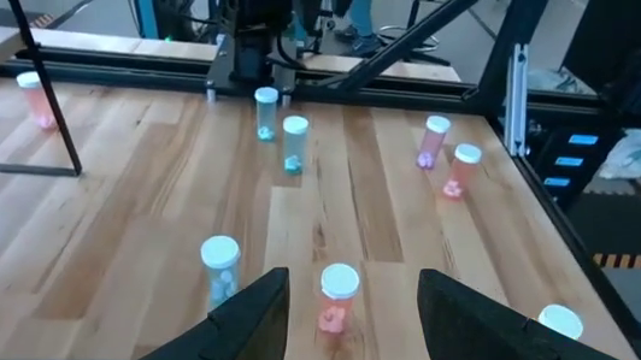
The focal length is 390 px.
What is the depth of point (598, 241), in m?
1.74
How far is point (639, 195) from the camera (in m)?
2.03
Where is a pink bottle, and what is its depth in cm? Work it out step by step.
Location: (439, 124)
Edges: (426, 168), (440, 117)
Apparent size = sqrt((440 - 426)^2 + (168 - 117)^2) = 53 px
Real size ≈ 6.4 cm
Distance from the camera = focal length * real size / apparent size = 390 * 6.4 / 53 = 47.1 cm
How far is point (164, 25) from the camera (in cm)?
156.2
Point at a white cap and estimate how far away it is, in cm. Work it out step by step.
Location: (340, 281)
Edges: (321, 281), (358, 281)
Apparent size = 358 - 321 = 37 px
Real size ≈ 2.6 cm
Distance from the camera = focal length * real size / apparent size = 390 * 2.6 / 37 = 27.4 cm
